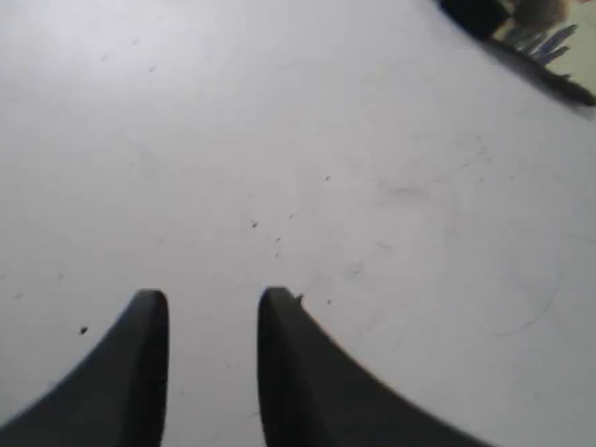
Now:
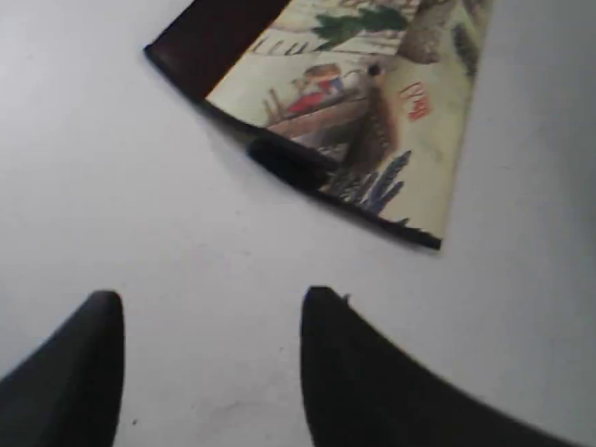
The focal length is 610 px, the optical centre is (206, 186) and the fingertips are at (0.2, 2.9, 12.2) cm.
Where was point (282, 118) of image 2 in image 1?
out of view
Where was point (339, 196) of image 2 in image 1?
[512, 46]
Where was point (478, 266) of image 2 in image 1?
out of view
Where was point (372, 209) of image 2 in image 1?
[539, 61]
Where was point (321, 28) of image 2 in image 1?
out of view
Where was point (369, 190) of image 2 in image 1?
[539, 46]
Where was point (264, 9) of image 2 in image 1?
out of view
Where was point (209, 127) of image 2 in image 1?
out of view
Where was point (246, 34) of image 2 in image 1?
out of view
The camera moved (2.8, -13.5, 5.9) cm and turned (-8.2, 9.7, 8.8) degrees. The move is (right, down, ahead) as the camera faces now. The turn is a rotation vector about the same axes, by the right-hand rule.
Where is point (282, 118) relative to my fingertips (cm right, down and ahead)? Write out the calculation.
Match in image 1: out of view, so can't triangulate
Estimated depth ≈ 22.7 cm
Right of the camera = (x − centre x) × depth ÷ focal length = (282 − 206) × 22.7 ÷ 610 = 2.8 cm
Down from the camera = (y − centre y) × depth ÷ focal length = (118 − 186) × 22.7 ÷ 610 = -2.5 cm
From the fingertips = (right, down, depth) − fingertips = (2.8, -2.5, 22.7) − (0.2, 2.9, 12.2) = (2.6, -5.4, 10.5) cm
Would closing now pinch that exact spot? no
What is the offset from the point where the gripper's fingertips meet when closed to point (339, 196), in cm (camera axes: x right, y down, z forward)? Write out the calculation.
Match in image 1: (512, 46)
Lens distortion: small
Corrected for the turn = (512, 46) rotated by (8.2, -9.7, -8.8) degrees = (373, -75)
Shift in y = -75 − 196 = -271 px
Pixels from centre = -75 − 186 = -261 px
Depth = (focal length × move down − pixels from centre × move ahead) ÷ shift = (610 × (-13.5) − (-261) × 5.9) ÷ (-271) = (-8235 − (-1539.9)) ÷ (-271) = -6695.1 ÷ (-271) = 24.7 cm
Right of the camera = (x − centre x) × depth ÷ focal length = (339 − 206) × 24.7 ÷ 610 = 5.4 cm
Down from the camera = (y − centre y) × depth ÷ focal length = (196 − 186) × 24.7 ÷ 610 = 0.4 cm
From the fingertips = (right, down, depth) − fingertips = (5.4, 0.4, 24.7) − (0.2, 2.9, 12.2) = (5.2, -2.5, 12.5) cm
Would closing now pinch that exact spot? no
